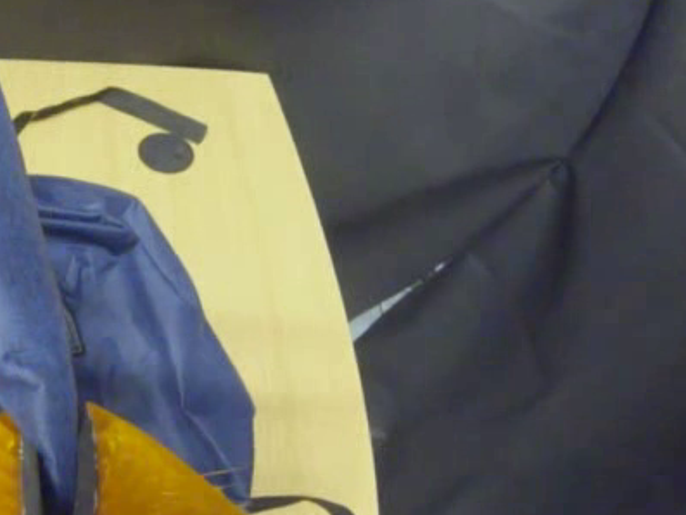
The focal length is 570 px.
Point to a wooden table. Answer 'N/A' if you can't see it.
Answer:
(256, 227)
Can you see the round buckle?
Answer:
Yep
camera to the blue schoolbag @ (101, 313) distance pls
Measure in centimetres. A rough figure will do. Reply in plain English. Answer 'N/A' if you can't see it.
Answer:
Around 36 cm.
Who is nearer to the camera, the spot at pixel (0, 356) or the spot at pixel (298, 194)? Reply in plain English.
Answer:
The spot at pixel (0, 356) is the nearer one.
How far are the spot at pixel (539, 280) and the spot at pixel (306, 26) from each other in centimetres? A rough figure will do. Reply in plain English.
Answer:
It's about 53 cm.
